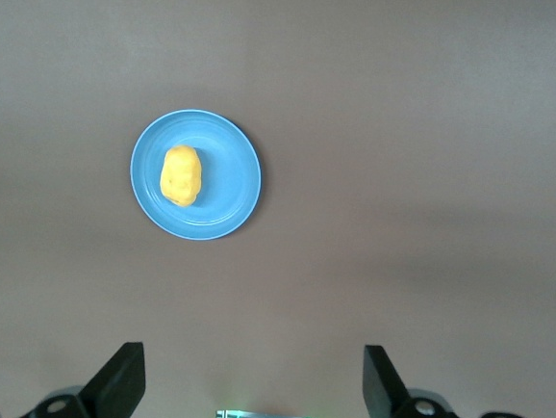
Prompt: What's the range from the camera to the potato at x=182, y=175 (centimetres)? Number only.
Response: 53.4

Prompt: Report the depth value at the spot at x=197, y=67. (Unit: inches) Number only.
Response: 21.4

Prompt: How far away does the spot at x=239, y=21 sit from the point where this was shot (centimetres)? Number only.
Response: 52.6

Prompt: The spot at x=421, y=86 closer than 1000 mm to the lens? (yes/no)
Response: Yes

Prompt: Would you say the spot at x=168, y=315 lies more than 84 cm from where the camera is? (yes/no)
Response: No

